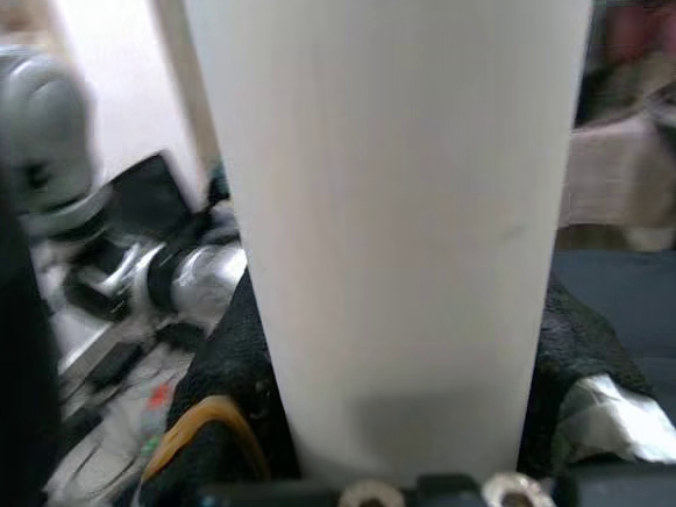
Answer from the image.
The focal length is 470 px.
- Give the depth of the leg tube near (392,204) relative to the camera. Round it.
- Approximately 5 cm
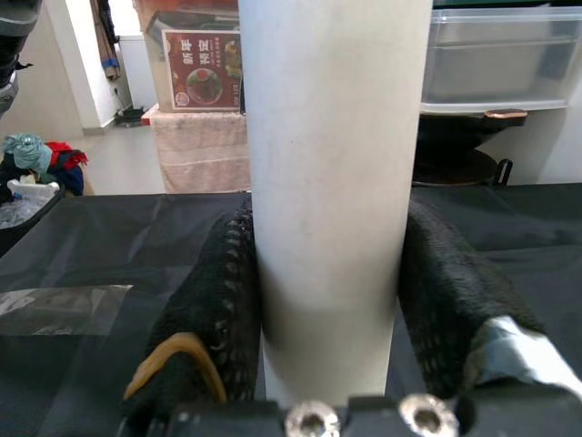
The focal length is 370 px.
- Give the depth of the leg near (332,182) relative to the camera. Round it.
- Approximately 6 cm
